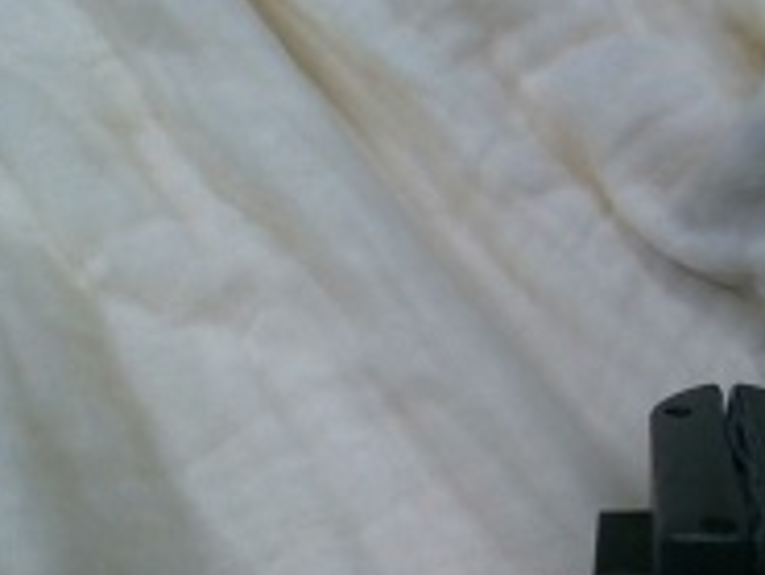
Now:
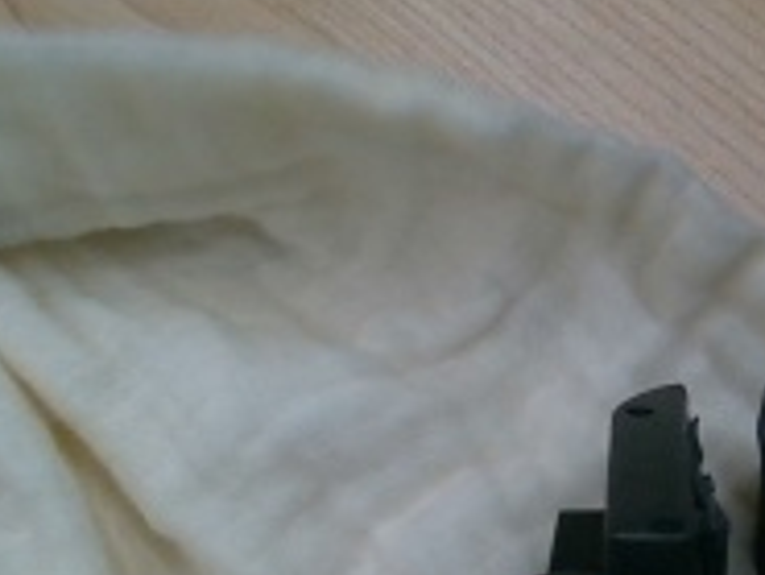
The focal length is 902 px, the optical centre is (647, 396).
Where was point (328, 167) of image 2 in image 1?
out of view
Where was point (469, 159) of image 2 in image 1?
out of view
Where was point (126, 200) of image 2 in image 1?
out of view
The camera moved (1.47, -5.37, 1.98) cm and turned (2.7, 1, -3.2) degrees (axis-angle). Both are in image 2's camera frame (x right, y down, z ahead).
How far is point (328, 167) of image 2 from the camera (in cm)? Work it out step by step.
In image 1: out of view, so can't triangulate
Depth by eye ~ 10.8 cm
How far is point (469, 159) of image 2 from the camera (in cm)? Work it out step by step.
In image 1: out of view, so can't triangulate
Depth by eye ~ 10.8 cm
